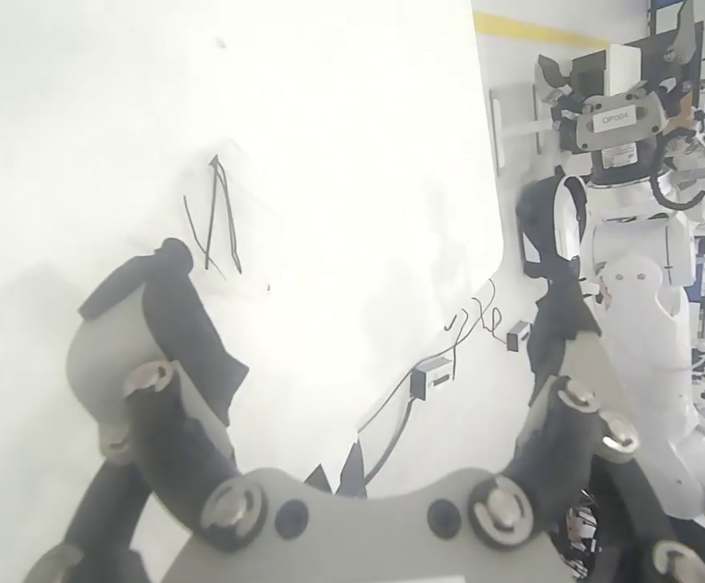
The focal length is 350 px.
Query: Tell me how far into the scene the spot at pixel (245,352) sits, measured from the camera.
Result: 33.5 centimetres
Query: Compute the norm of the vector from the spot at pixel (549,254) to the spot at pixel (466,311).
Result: 73.6 centimetres
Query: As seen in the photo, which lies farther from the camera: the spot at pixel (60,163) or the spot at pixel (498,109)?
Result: the spot at pixel (498,109)
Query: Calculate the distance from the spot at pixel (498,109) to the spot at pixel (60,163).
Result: 232.8 centimetres
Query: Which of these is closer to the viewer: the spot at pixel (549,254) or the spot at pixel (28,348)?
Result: the spot at pixel (28,348)
